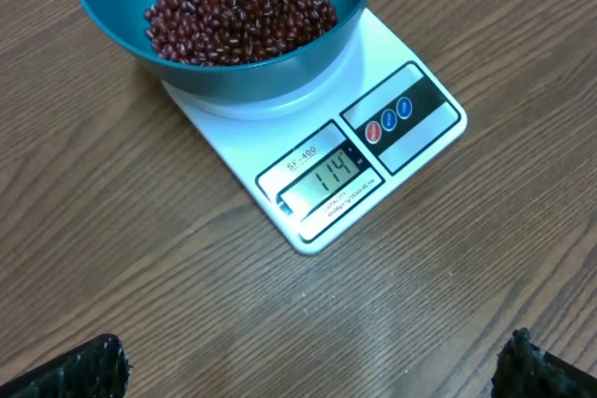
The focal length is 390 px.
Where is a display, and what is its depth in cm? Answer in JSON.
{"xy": [334, 171], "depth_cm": 26.0}
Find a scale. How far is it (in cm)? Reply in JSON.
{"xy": [320, 146], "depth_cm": 26.1}
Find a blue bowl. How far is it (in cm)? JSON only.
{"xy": [253, 82], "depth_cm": 20.1}
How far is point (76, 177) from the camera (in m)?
0.279
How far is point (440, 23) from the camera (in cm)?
31.0
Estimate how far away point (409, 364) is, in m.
0.246
